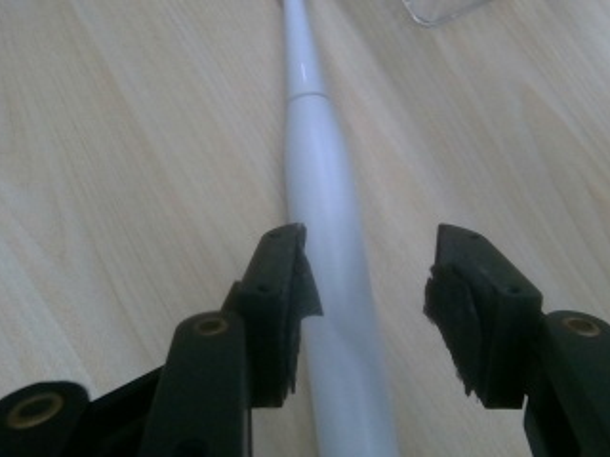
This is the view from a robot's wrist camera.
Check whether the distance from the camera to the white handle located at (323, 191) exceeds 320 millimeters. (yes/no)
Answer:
no
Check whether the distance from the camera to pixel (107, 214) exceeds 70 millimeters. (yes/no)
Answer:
yes
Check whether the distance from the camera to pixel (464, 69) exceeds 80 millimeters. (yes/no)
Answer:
yes
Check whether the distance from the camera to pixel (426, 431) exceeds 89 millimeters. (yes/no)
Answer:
yes
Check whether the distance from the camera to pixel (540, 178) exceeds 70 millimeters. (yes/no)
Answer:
yes
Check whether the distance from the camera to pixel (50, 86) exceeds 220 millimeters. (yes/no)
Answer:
no
